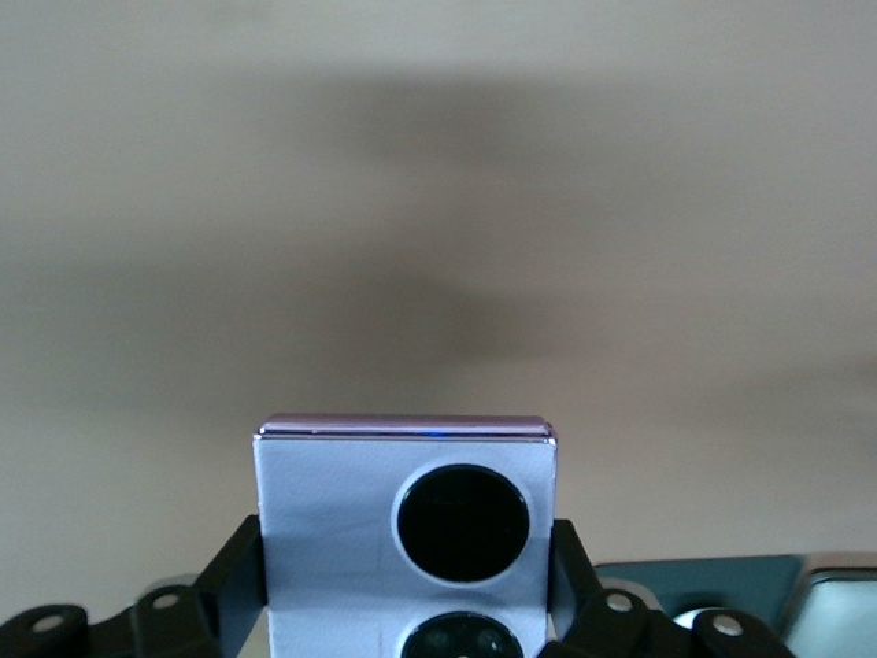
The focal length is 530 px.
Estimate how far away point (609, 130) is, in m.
0.243
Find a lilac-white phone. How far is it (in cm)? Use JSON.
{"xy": [404, 549], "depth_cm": 13.0}
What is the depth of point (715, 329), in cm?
29.5
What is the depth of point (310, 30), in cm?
22.4
